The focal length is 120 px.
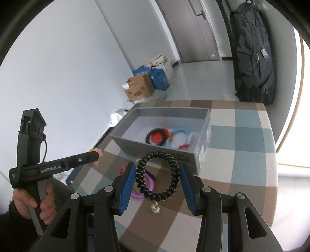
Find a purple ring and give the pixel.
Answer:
(150, 179)

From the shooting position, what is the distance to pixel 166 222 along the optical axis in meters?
0.140

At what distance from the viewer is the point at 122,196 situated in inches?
2.81

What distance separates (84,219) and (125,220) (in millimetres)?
137

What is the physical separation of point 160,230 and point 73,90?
1.114 metres

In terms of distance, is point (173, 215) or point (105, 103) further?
point (105, 103)

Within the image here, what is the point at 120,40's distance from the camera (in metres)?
1.045

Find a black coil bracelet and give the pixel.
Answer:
[174, 169]

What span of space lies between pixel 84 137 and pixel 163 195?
1.089 m

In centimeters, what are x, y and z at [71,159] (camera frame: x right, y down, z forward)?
(-12.9, 3.6, 14.1)

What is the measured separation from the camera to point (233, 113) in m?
0.240

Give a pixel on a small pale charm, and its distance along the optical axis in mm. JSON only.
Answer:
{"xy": [155, 209], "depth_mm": 153}

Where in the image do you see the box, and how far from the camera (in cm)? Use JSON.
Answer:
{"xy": [135, 144], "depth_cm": 20.2}

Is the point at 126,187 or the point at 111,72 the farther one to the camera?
the point at 111,72

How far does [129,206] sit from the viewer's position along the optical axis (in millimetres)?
177

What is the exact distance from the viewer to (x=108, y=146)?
320 mm

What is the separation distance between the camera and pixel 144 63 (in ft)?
4.770

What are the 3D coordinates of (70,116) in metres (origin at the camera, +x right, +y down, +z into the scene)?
(-0.753, -0.158, 0.812)

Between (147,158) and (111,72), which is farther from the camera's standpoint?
(111,72)

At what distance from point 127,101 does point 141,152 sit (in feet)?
3.724

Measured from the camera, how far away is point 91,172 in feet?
0.888

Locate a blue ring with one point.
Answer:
(179, 134)
